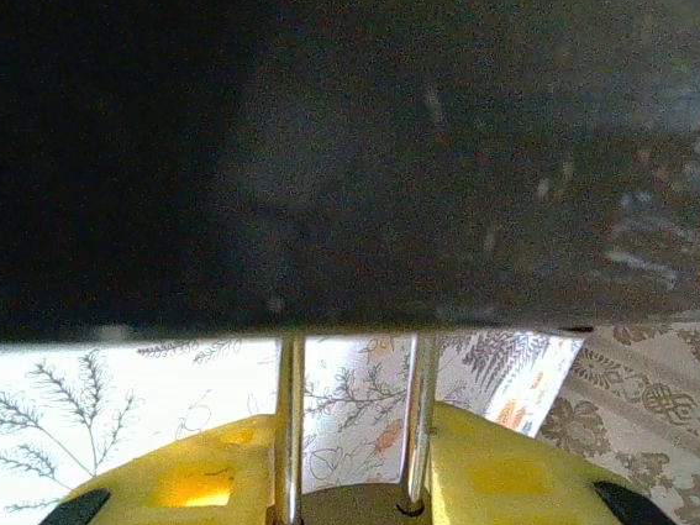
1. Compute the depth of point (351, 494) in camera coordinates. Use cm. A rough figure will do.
roughly 8 cm
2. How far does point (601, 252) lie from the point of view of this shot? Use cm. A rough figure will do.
roughly 6 cm
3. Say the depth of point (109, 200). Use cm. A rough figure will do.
roughly 4 cm
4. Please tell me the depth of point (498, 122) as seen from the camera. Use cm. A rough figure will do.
roughly 5 cm
